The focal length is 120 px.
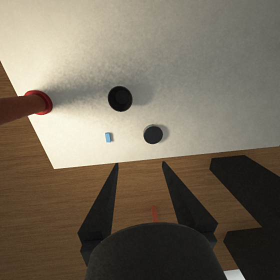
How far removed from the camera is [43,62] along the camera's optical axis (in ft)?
1.314

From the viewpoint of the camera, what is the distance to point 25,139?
1.194 m

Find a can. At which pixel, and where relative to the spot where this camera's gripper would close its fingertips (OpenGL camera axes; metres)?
(152, 134), offset (0.054, 0.059, -0.338)

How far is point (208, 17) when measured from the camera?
377 mm

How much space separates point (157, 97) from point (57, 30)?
38.9 cm

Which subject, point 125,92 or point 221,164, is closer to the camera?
point 125,92

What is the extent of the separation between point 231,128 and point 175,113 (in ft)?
0.952

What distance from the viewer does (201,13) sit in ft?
1.219

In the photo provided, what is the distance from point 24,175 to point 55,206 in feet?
1.974

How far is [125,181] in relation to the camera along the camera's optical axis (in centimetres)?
151.8

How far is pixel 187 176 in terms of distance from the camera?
1.551 meters

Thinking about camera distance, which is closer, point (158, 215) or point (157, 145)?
point (157, 145)

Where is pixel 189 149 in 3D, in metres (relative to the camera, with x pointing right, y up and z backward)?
(0.249, -0.049, -0.588)

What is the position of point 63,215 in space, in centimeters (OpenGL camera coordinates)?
(-113.1, -112.4, -172.9)

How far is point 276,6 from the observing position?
376mm

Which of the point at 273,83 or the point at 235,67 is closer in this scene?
the point at 235,67

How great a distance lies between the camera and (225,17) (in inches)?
14.95

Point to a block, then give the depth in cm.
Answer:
(108,137), 51.2 cm

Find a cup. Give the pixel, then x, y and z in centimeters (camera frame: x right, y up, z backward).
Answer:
(120,98), at (-7.8, 16.3, -46.1)

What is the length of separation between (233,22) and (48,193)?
217.8 centimetres
